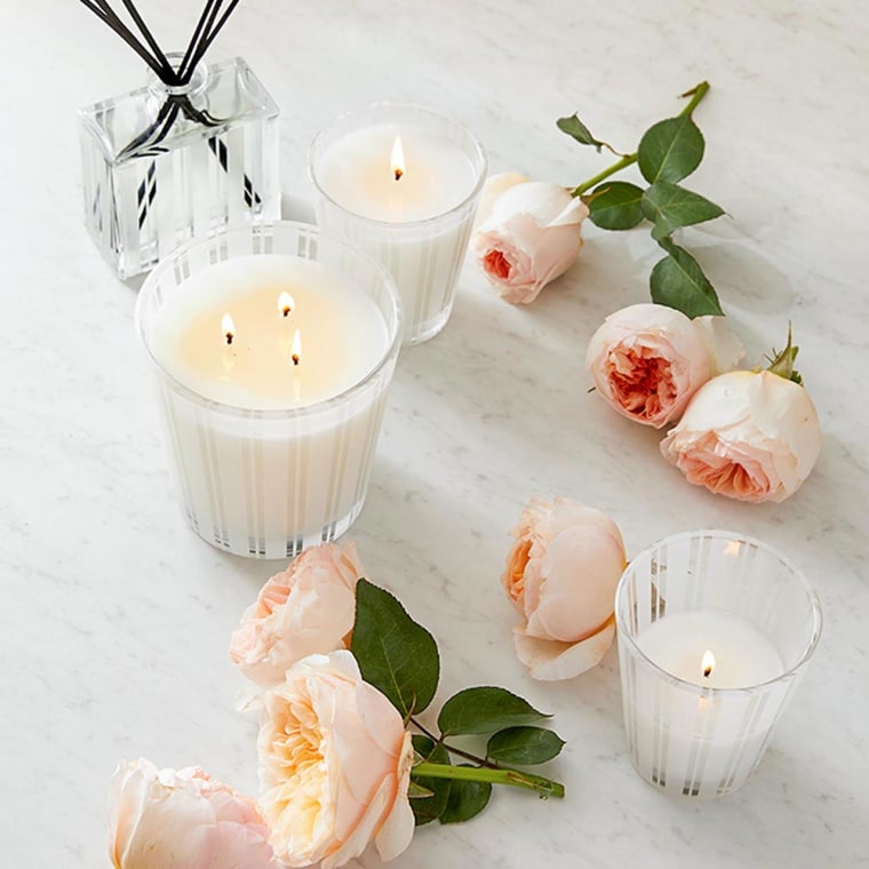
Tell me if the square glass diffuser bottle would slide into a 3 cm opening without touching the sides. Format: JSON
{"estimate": false}

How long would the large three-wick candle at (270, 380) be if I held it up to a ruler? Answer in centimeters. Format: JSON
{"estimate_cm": 13.0}

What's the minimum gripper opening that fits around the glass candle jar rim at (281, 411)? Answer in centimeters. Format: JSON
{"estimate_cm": 10.3}

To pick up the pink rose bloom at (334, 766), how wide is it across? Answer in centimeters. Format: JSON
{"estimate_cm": 7.2}

